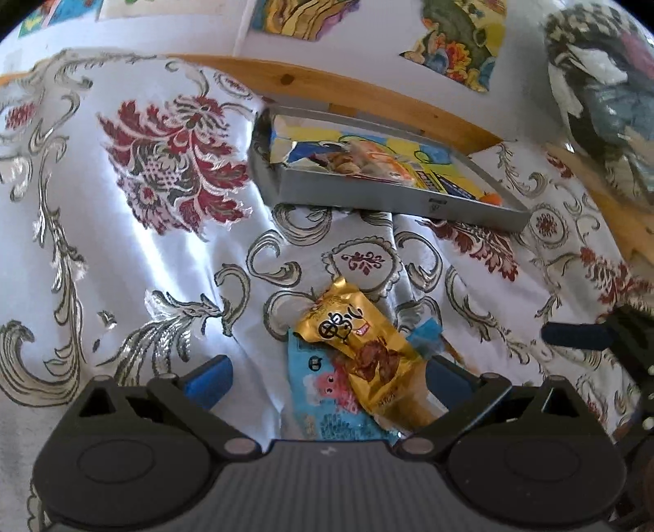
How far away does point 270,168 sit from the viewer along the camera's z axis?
263 millimetres

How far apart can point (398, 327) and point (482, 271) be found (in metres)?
0.132

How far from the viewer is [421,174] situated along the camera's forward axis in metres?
0.354

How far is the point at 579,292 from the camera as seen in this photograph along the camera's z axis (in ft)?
1.005

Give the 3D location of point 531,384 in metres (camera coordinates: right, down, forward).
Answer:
(0.184, 0.091, 0.222)

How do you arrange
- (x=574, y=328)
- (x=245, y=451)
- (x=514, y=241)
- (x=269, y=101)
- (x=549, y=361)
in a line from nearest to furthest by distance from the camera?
1. (x=245, y=451)
2. (x=574, y=328)
3. (x=549, y=361)
4. (x=514, y=241)
5. (x=269, y=101)

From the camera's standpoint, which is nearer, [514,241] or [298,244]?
[298,244]

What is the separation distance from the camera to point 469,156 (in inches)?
20.06

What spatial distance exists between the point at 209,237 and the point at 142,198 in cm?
6.4

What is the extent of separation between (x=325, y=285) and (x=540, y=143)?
0.821 m

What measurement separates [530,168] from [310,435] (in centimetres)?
53.7

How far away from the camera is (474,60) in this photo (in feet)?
1.579

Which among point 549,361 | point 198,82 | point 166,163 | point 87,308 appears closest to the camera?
point 87,308

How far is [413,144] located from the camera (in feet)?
1.647

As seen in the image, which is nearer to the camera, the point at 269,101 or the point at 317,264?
the point at 317,264

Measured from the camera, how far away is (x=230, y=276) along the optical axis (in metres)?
0.214

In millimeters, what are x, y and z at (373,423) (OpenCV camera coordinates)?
(26, 83, 167)

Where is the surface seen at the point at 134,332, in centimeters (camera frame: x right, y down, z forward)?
(-10.1, 2.5, 13.2)

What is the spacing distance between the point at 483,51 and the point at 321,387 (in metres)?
0.745

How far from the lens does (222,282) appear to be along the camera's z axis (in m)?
0.209

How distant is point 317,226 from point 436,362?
0.644 ft

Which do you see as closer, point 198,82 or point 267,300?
point 267,300

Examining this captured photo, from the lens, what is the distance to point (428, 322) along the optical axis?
9.54 inches
